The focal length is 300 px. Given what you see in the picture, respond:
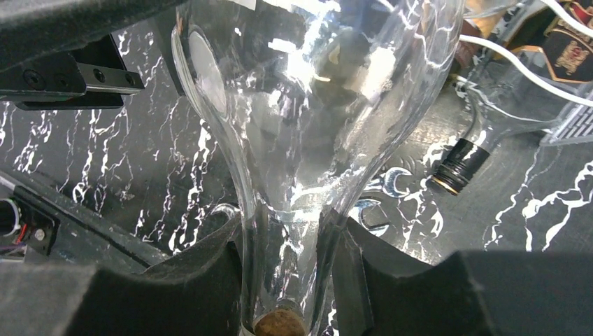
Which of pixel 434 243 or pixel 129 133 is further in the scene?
pixel 129 133

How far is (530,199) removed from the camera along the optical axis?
300 millimetres

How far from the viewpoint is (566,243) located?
292mm

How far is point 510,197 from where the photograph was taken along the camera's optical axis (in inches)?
12.05

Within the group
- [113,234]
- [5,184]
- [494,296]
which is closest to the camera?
[494,296]

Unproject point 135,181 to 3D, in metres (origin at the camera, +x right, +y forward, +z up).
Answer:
(-0.245, 0.456, -0.016)

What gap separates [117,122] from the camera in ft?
1.518

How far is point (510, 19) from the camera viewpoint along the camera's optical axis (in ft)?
0.823

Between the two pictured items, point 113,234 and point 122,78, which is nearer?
point 122,78

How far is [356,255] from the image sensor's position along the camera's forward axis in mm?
83

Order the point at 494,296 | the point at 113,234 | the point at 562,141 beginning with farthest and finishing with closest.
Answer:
the point at 113,234 > the point at 562,141 > the point at 494,296

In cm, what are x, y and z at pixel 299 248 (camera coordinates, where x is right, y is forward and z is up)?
(0.1, 9.3, -2.4)

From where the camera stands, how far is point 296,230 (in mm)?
92

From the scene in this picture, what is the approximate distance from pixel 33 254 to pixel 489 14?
2.425 feet

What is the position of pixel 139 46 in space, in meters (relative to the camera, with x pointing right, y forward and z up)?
(-0.233, 0.445, 0.184)

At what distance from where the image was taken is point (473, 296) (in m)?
0.033

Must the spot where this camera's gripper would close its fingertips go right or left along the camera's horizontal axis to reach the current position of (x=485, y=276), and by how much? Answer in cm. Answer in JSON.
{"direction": "right", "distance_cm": 2.3}

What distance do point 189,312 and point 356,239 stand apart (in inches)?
2.27

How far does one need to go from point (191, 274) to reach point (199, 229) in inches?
15.05

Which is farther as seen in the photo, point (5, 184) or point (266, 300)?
point (5, 184)

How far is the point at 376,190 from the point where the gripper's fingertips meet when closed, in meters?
0.216

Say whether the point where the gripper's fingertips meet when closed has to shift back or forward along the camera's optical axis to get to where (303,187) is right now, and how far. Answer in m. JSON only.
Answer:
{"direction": "back", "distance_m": 0.060}

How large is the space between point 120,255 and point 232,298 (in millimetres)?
480

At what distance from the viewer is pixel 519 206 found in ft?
0.996

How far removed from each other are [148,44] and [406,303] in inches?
19.66

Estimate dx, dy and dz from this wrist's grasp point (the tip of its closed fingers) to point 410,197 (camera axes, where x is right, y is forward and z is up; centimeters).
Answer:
(12.8, 18.6, -1.0)

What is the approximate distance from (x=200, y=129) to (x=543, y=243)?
417 millimetres
